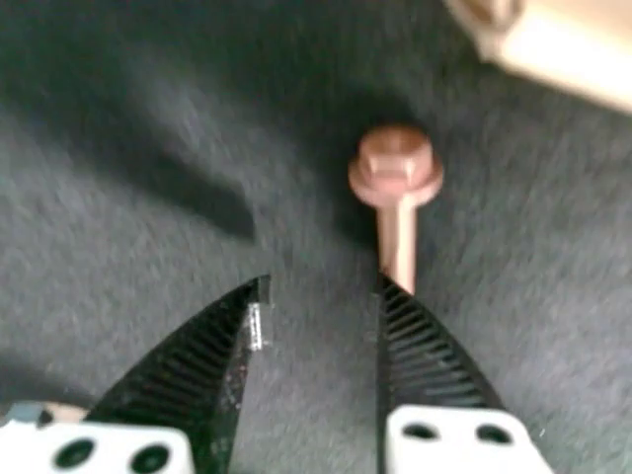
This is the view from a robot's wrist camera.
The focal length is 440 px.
Could you check if the bare copper bolt at [395, 193] is closer to the camera than 14 cm?
(A) No (B) Yes
(B) Yes
Give the depth of pixel [206, 204] relative to the camera.
(A) 12.6 cm (B) 24.7 cm
(A) 12.6 cm
Nearer to camera: pixel [71, 18], or pixel [478, 269]?
(A) pixel [71, 18] (B) pixel [478, 269]
(A) pixel [71, 18]
Please report the distance between the lens and pixel [603, 140].
(A) 5.3 cm (B) 1.2 cm (C) 11.2 cm (D) 2.5 cm
(C) 11.2 cm
